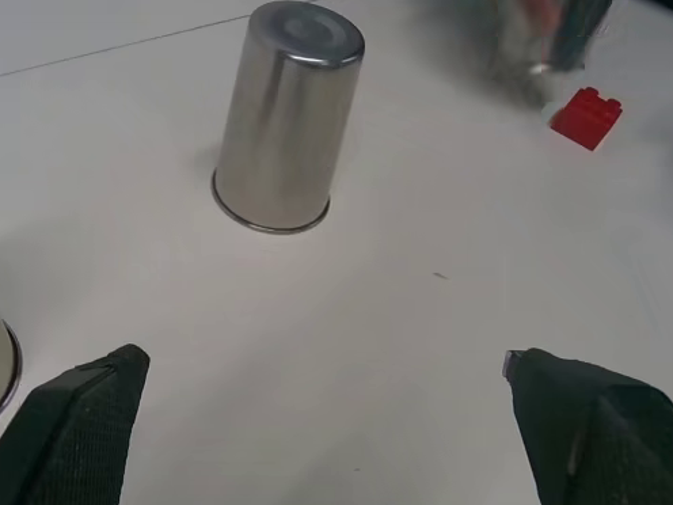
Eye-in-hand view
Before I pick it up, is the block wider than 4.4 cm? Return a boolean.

False

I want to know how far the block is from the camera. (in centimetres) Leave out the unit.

34.6

